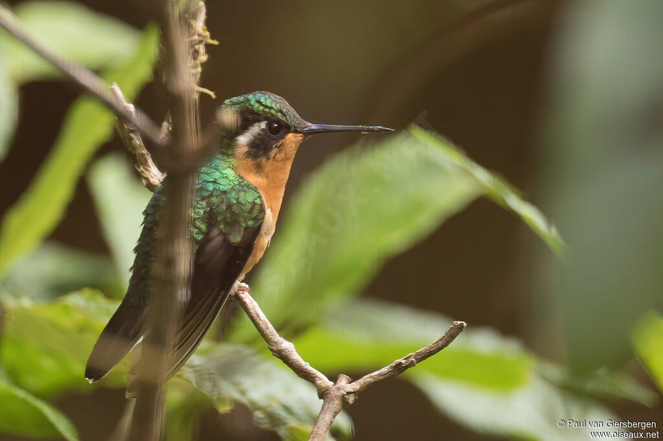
Along the camera's viewing axis, the hummingbird @ (x=217, y=224) is 20.7 cm out.
The distance from the camera to the spot at pixel (x=587, y=164) comes out to 15.5 cm.
Relative to the camera, the spot at pixel (x=226, y=259) sits at a depth of 20.1 cm.
From where the picture was taken, the spot at pixel (x=658, y=350) is about 28.8 cm away.
The photo places the spot at pixel (x=272, y=115) at a depth of 21.0 cm.
As the crow flies, the hummingbird @ (x=217, y=224) to the spot at pixel (x=587, y=164) is 8.6 cm.
